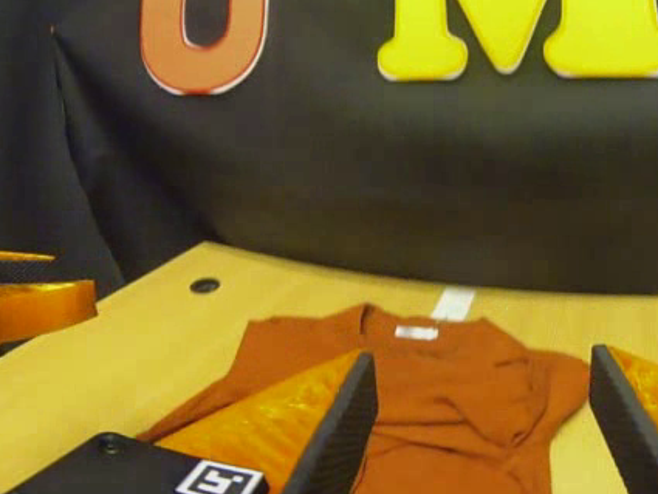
Relative to the camera, the point at (84, 113) sits at a depth of 829 mm.
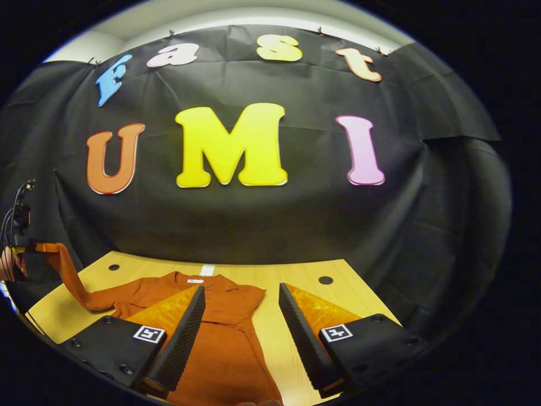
Relative to the camera, the point at (157, 201) sits at a depth of 522 mm.
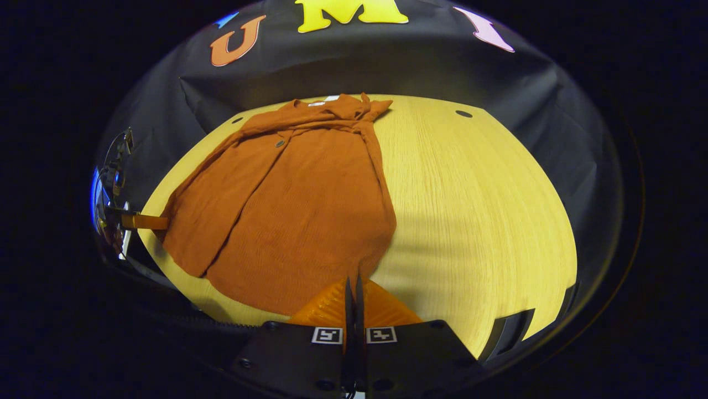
Relative to the camera, the point at (481, 254) sits at a depth of 150 mm.
